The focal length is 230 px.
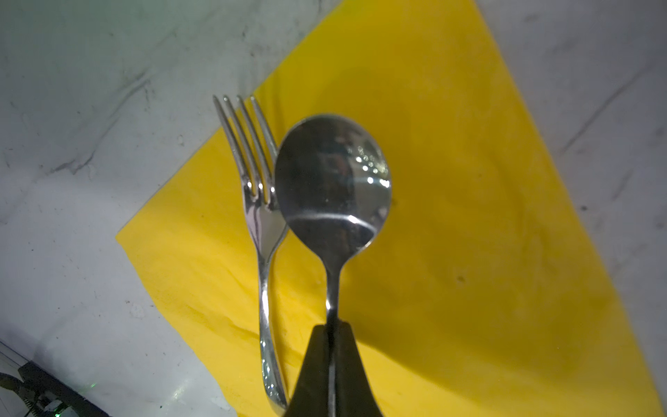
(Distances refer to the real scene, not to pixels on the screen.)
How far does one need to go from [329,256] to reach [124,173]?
4.89 inches

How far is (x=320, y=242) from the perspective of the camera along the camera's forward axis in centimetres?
7.7

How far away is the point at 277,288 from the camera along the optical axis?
109 millimetres

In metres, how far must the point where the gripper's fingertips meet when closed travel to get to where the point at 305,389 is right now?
0.032

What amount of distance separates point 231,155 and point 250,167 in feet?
0.034

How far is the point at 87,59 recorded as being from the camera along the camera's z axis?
11.1cm

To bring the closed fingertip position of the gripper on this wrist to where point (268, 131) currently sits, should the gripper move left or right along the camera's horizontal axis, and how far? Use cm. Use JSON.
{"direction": "left", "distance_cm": 2.2}

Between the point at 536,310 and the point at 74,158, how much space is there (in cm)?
23.1

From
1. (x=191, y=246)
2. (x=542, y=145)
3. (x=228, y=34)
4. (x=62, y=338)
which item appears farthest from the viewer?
(x=62, y=338)

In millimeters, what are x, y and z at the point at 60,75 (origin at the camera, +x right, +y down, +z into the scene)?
(-138, -61, 120)

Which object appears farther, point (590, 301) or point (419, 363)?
point (419, 363)

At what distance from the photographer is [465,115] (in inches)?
2.60

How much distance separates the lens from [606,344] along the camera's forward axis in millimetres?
70

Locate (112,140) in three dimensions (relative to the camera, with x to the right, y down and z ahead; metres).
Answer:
(-0.112, -0.030, 0.122)

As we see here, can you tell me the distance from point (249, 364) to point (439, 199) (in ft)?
0.433

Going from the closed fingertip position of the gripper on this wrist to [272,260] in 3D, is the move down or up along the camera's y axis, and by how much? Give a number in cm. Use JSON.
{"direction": "up", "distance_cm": 2.6}

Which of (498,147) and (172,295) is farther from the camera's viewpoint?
(172,295)

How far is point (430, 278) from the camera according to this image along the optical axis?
0.083 m

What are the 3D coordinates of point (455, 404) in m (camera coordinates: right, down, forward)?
(0.051, 0.077, 0.095)

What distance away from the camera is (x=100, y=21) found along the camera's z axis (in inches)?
3.99

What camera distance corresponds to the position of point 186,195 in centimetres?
11.3

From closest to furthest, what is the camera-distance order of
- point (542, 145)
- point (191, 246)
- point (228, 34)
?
point (542, 145), point (228, 34), point (191, 246)

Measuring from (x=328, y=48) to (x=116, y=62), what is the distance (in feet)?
0.334

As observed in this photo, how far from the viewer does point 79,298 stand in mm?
192

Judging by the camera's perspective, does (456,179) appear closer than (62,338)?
Yes

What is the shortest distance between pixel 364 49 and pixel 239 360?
157 millimetres

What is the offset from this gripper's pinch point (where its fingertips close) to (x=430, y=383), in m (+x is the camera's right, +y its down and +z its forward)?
(0.043, 0.019, 0.002)
